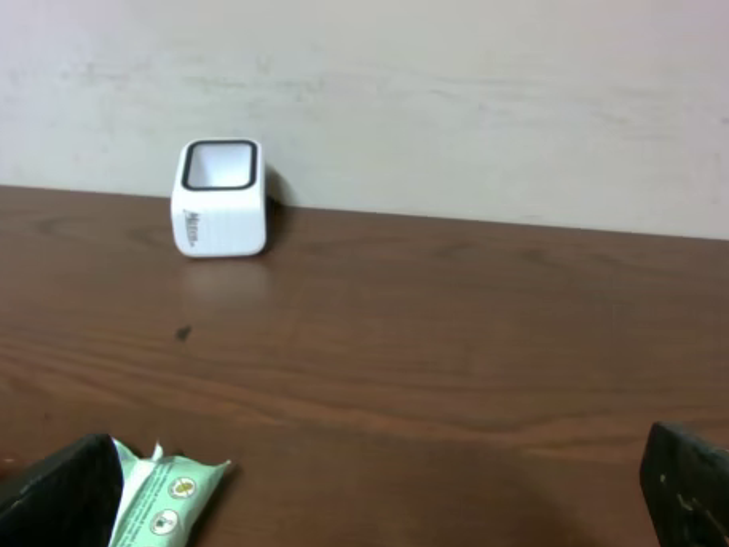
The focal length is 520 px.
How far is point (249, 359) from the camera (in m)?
0.381
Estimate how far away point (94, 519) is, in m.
0.087
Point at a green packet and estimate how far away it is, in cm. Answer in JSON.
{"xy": [169, 484], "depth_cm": 25.5}
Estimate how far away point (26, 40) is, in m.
0.580
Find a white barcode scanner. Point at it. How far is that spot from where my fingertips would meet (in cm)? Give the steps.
Where the fingertips would meet: at (370, 475), depth ~ 9.5 cm
White barcode scanner: at (219, 196), depth ~ 48.7 cm
Ahead = object depth - fingertip depth = 48.7 - 9.5 = 39.2 cm
Right of the fingertips ~ -14.3 cm
Down from the fingertips ~ -11.8 cm
Total distance = sqrt(ahead**2 + right**2 + down**2) = sqrt(39.2**2 + (-14.3)**2 + (-11.8)**2) = 43.4 cm
